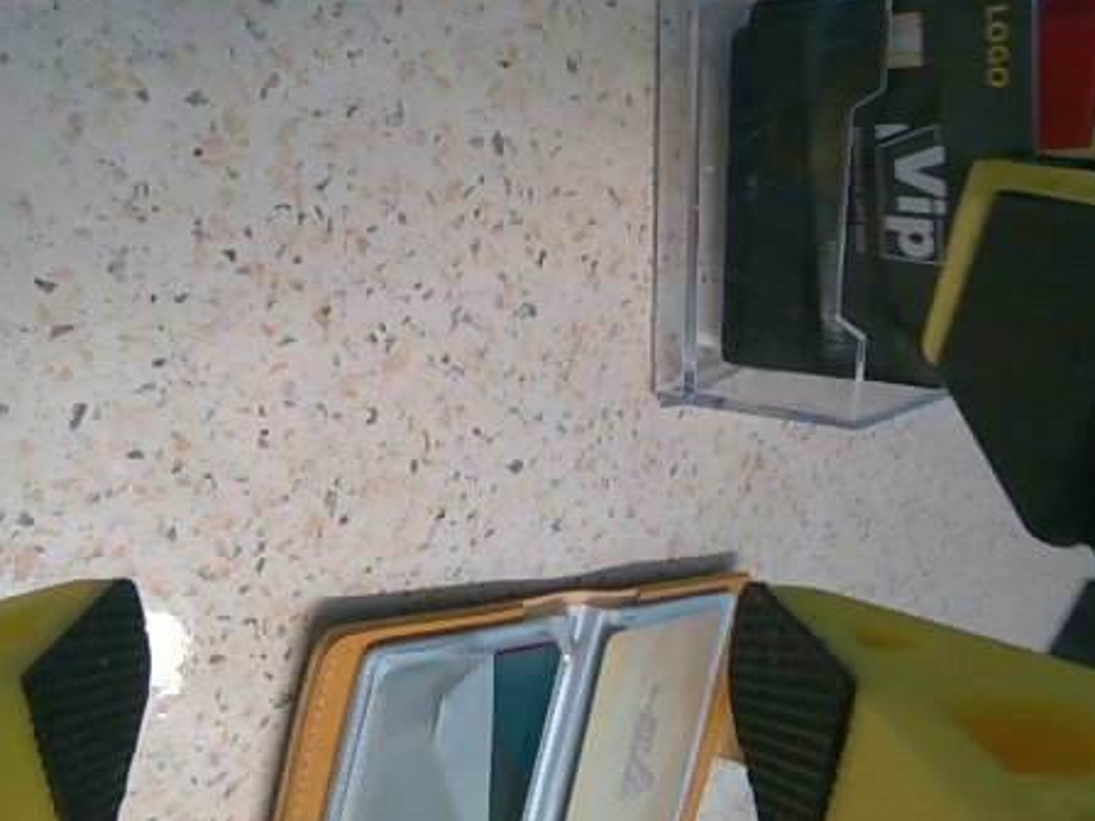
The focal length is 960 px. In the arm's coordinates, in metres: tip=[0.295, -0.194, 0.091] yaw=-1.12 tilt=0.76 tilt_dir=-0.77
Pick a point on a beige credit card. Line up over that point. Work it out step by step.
Beige credit card: at (661, 668)
Going straight down, the gripper lands at: (107, 408)
Error right in the image ≈ 0.139 m
Error up in the image ≈ -0.105 m
Image right, in the arm's axes = (cos(yaw), sin(yaw)) = (cos(-1.12), sin(-1.12)) = (0.436, -0.900)
Image up, in the arm's axes = (-sin(yaw), cos(yaw)) = (0.900, 0.436)
Move = error right × image right + error up × image up = 0.139 × (0.436, -0.900) + (-0.105) × (0.900, 0.436) = (-0.034, -0.171) m
Goal = tip + move = (0.295, -0.194) + (-0.034, -0.171) = (0.261, -0.365) m
Distance to move = √((-0.034)² + (-0.171)²) = 0.174 m
Lined up before moving (within 0.02 m)? 0.174 ≥ 0.02, so no
